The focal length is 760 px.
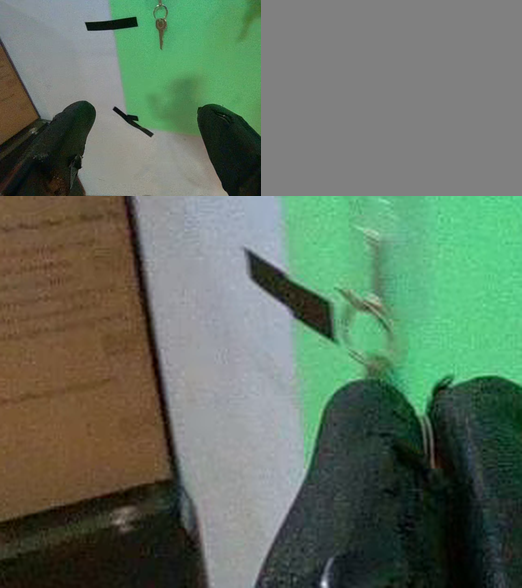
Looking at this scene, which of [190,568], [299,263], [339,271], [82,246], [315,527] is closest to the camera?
[315,527]

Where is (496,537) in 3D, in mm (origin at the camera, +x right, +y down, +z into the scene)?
(21, 13, 66)

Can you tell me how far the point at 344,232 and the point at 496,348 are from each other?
0.09 meters

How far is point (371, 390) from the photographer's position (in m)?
0.09

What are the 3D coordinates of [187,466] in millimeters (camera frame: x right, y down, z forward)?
(-63, 64, 687)

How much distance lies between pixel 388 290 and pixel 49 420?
1.622 ft

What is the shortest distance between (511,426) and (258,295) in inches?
12.40

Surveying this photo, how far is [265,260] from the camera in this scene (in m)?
0.37

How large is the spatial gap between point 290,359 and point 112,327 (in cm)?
33.8

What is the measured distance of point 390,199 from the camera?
235 millimetres

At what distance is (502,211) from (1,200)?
521mm

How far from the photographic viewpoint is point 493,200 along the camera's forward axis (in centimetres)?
18.6

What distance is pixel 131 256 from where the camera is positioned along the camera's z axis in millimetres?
655

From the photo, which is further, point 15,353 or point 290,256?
point 15,353

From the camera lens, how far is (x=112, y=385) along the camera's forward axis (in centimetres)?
68.8

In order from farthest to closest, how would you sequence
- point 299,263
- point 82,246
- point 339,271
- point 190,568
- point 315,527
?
point 190,568 → point 82,246 → point 299,263 → point 339,271 → point 315,527

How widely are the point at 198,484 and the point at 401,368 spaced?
1.419ft

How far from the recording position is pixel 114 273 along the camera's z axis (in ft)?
2.15

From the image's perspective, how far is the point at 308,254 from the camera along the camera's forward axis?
1.010 feet

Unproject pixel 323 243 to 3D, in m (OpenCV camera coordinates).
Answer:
(0.025, -0.058, 0.291)

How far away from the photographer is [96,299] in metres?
0.66

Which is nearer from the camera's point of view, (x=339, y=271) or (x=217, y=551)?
(x=339, y=271)

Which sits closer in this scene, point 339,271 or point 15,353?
point 339,271
